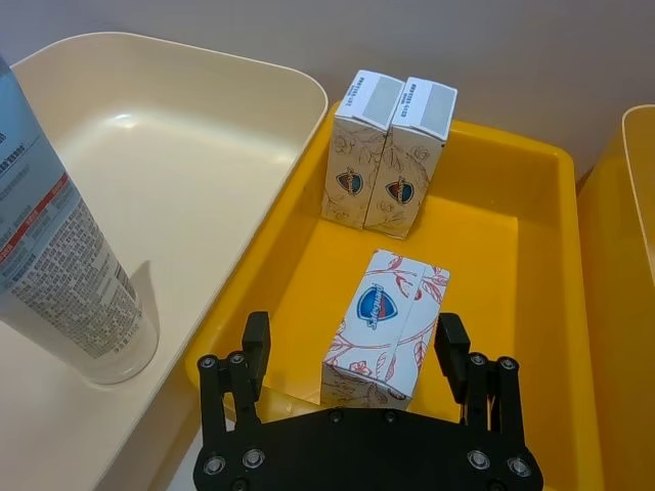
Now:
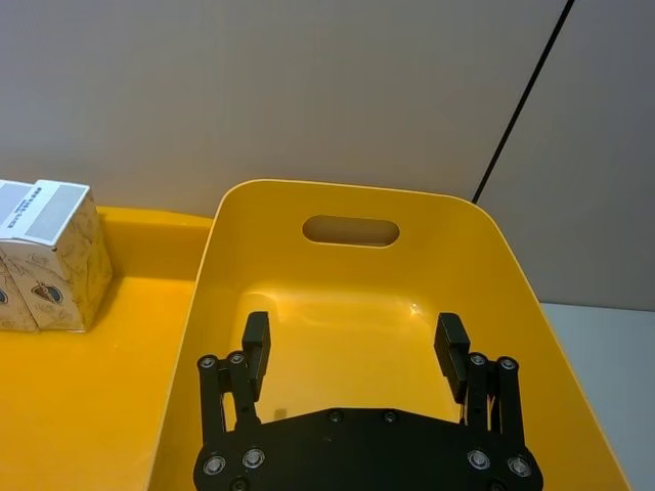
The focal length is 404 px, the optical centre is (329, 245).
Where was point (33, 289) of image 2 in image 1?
[388, 185]
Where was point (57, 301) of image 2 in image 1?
[403, 201]
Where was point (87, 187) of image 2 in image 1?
[455, 90]
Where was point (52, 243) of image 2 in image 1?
[444, 138]
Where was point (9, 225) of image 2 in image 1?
[402, 114]
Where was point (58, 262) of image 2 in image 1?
[437, 159]
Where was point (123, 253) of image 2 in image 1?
[442, 169]
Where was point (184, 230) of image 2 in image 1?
[524, 154]
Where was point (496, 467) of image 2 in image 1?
on the gripper
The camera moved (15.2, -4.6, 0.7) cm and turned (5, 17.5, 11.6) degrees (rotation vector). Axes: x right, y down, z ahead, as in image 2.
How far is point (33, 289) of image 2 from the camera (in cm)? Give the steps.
In image 1: (388, 185)
Lens distortion: small
Without the rotation = (388, 185) rotated by (-5, -17.5, -11.6) degrees = (255, 222)
Parallax in x = 255 - 33 = 222 px
Pixels from centre = 255 - 329 = -74 px
Depth = (focal length · move right - pixels from centre · move ahead) / parallax = (404 · 15.2 - (-74) · 0.7) / 222 = (6140.8 - (-51.8)) / 222 = 6192.6 / 222 = 27.9 cm
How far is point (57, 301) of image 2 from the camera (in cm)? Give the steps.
In image 1: (403, 201)
Lens distortion: small
Without the rotation = (403, 201) rotated by (-5, -17.5, -11.6) degrees = (273, 235)
Parallax in x = 273 - 57 = 216 px
Pixels from centre = 273 - 329 = -56 px
Depth = (focal length · move right - pixels from centre · move ahead) / parallax = (404 · 15.2 - (-56) · 0.7) / 216 = (6140.8 - (-39.2)) / 216 = 6180 / 216 = 28.6 cm
